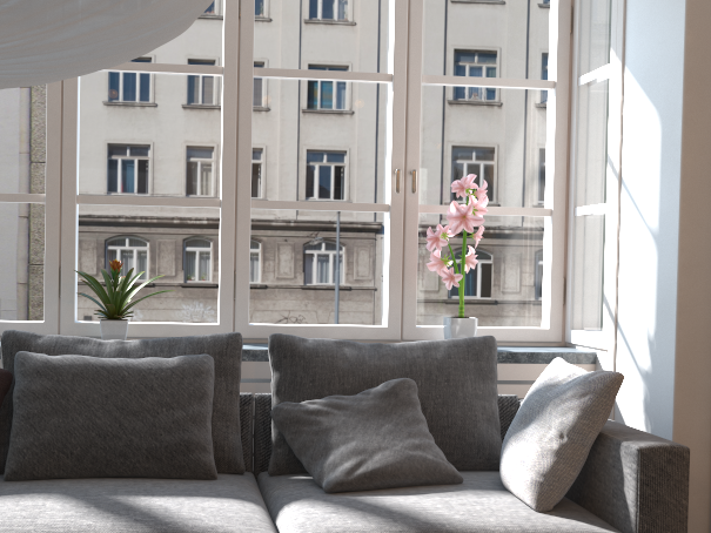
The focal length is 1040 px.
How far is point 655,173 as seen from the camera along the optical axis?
3650 millimetres

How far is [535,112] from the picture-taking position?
53615 millimetres

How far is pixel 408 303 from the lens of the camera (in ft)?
14.0

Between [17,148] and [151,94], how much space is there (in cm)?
810

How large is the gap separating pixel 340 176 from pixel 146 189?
11065mm

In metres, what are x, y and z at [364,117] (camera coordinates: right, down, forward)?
(0.49, -8.15, 57.49)

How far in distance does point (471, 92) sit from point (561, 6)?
167 feet

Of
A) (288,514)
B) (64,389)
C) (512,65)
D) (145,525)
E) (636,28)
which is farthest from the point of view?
(512,65)

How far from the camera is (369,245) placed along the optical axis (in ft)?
188

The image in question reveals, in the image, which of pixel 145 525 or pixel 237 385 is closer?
pixel 145 525

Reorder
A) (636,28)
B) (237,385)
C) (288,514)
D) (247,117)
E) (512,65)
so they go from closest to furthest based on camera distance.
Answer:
(288,514), (237,385), (636,28), (247,117), (512,65)

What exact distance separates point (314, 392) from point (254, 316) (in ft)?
179

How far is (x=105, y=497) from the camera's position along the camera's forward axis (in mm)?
2935

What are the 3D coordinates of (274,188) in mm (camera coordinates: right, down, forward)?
(-4544, -4356, 58035)

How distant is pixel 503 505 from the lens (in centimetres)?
302

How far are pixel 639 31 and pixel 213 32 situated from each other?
56.6 metres

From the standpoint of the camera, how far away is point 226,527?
2722 mm

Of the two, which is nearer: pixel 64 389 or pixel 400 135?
pixel 64 389

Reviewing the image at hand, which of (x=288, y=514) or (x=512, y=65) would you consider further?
(x=512, y=65)

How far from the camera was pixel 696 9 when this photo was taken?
137 inches

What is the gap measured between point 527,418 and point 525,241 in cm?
5087

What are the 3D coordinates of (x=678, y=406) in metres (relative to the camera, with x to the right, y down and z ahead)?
(1.06, 0.46, 3.47)

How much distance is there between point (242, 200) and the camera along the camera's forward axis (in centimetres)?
416
